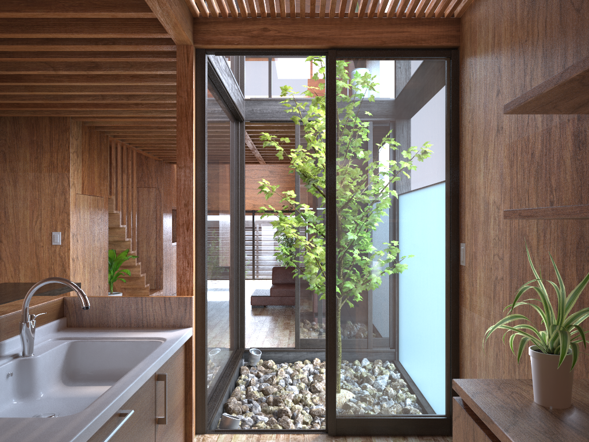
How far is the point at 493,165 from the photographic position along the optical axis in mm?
2455

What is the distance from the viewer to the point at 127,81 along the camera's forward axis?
3769 mm

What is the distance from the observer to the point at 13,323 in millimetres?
1824

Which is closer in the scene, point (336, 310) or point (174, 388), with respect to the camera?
point (174, 388)

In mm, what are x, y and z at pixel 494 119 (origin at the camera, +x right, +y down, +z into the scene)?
(919, -497, 2440)

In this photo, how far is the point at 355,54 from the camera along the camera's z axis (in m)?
3.01

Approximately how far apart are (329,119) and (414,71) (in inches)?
22.8

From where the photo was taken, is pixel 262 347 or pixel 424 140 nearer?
pixel 424 140

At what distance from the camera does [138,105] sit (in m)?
4.61

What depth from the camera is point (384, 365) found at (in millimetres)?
3013

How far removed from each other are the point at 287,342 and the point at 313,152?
200cm

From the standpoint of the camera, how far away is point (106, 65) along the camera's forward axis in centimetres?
349

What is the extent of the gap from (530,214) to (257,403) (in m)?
3.05

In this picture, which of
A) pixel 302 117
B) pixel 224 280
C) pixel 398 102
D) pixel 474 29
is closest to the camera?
pixel 474 29

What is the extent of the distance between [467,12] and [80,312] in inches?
99.6

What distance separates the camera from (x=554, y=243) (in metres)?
1.86

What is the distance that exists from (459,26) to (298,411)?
2.82 metres

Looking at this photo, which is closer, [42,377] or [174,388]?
[42,377]

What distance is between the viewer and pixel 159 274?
27.6 ft

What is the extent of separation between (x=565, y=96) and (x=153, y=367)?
1.45 m

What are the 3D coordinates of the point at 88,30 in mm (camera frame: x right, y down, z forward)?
(-1177, -1062, 2797)

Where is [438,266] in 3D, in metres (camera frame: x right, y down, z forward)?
(0.80, 0.25, 3.01)

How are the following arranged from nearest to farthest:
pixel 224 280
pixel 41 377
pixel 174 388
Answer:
pixel 41 377 < pixel 174 388 < pixel 224 280
